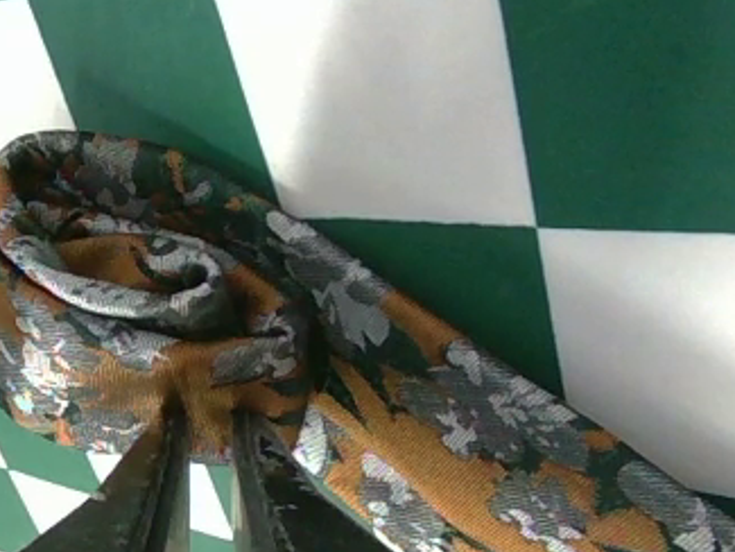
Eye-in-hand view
The point at (x=568, y=381) from the point at (x=59, y=322), distance?
A. 2.6 inches B. 1.6 inches
Answer:
A
The point at (x=659, y=238) from the point at (x=390, y=401), distance?
A. 0.9 inches B. 1.6 inches C. 2.9 inches D. 5.3 inches
Answer:
B
The point at (x=157, y=397) from the point at (x=580, y=329), distance?
A. 1.1 inches B. 2.1 inches C. 0.6 inches
Answer:
B
Find out if the point at (x=659, y=238) is farther than 2.5 inches from the camera
A. No B. Yes
Answer:
B
Along the viewing direction, how far away is the point at (x=157, y=397)?
A. 2.5 inches B. 10.0 inches C. 1.3 inches D. 5.0 inches
Answer:
D
How far back from the lens is the point at (x=390, y=401)?
A. 5.2 inches B. 2.5 inches
Answer:
A
how far away is the point at (x=59, y=322) from the camera in this shot
A. 4.9 inches B. 18.0 inches C. 9.4 inches
Answer:
A
